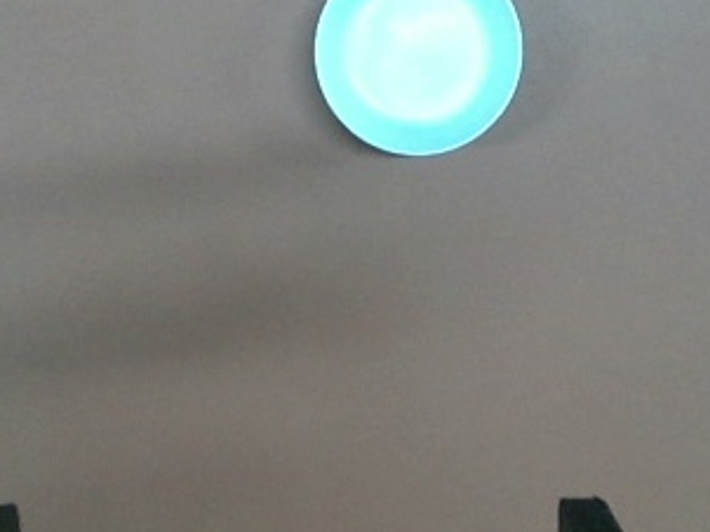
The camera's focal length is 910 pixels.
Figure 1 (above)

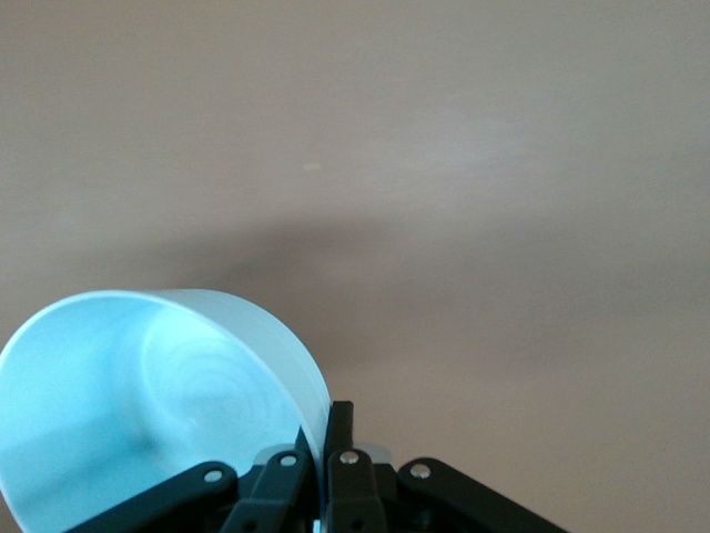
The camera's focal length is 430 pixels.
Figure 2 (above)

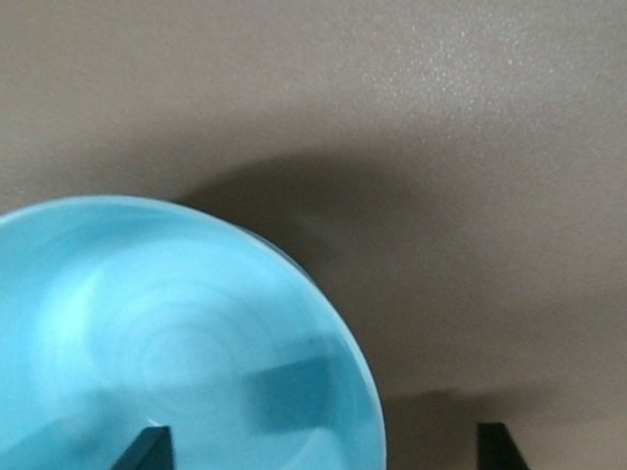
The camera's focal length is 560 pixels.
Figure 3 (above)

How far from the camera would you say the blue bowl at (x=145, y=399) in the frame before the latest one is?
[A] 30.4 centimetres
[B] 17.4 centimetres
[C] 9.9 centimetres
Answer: B
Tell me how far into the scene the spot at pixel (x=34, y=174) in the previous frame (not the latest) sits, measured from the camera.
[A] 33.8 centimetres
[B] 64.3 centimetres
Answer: A
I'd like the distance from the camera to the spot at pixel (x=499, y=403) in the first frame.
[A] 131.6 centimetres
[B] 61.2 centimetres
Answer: B
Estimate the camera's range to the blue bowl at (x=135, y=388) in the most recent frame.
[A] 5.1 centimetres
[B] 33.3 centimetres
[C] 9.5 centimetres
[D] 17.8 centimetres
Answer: D
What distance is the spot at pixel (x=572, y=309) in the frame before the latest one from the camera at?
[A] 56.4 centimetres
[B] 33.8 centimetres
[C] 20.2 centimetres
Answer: B
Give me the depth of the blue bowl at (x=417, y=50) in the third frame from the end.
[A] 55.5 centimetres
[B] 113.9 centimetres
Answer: A
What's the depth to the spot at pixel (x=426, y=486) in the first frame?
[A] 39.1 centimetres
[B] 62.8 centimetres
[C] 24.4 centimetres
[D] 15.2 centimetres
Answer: B
